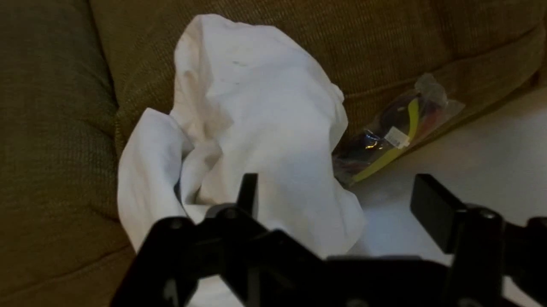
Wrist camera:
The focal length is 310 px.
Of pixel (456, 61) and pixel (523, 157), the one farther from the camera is pixel (523, 157).
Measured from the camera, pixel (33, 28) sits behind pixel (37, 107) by 6cm.
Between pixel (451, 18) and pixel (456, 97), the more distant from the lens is pixel (456, 97).
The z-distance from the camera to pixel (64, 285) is 33cm.
